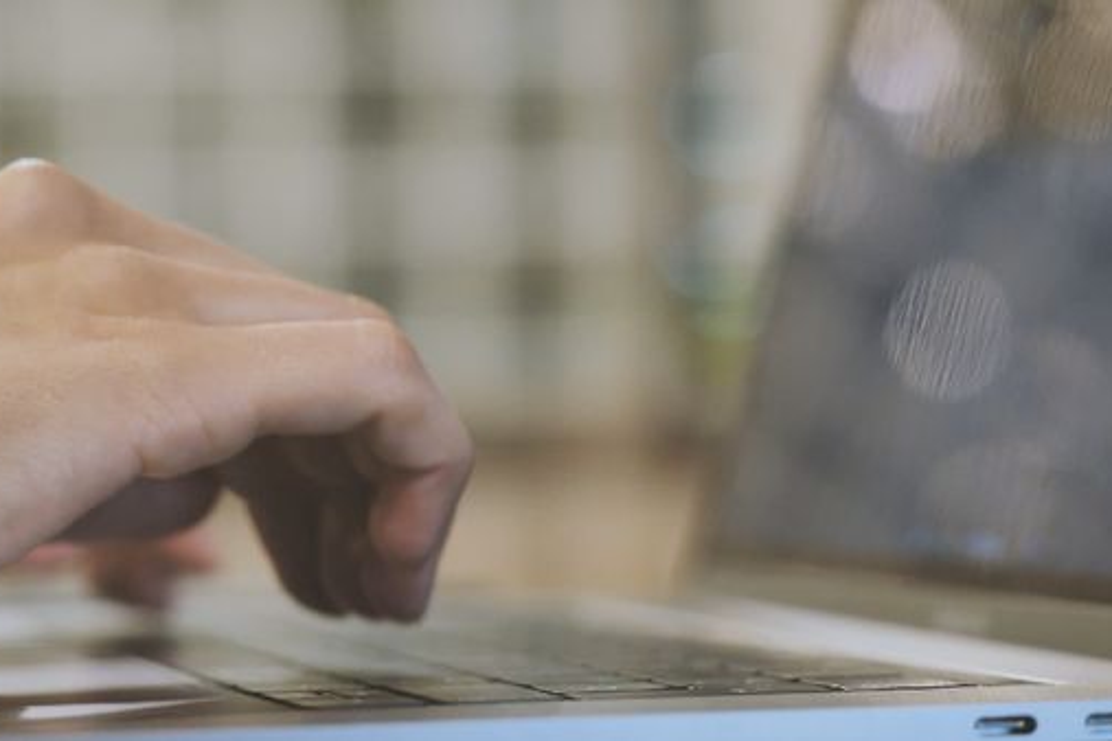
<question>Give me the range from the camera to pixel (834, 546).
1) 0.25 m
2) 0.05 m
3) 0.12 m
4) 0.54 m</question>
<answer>4)</answer>
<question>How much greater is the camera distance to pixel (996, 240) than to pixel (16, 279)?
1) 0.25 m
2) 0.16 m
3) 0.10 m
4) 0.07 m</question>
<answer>3)</answer>
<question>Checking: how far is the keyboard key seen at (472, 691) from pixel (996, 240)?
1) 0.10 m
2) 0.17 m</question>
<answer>2)</answer>
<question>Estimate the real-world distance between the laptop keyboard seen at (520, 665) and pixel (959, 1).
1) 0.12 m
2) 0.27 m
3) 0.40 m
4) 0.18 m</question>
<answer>4)</answer>
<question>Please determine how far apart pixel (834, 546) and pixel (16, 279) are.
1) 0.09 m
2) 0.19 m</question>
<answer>2)</answer>
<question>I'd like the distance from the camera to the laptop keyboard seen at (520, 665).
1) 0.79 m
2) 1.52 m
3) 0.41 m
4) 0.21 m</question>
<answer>3)</answer>
